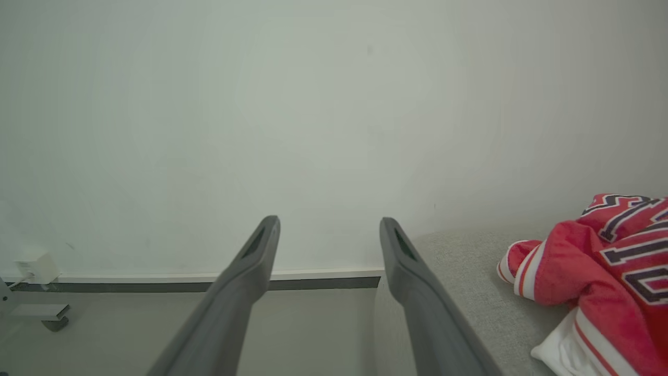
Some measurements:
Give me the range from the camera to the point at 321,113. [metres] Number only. 0.523
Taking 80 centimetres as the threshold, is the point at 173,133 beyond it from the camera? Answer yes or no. No
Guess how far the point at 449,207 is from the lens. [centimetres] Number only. 61.1
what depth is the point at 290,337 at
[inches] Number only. 24.4
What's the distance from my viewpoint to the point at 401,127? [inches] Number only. 20.8
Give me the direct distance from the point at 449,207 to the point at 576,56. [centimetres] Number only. 37.2
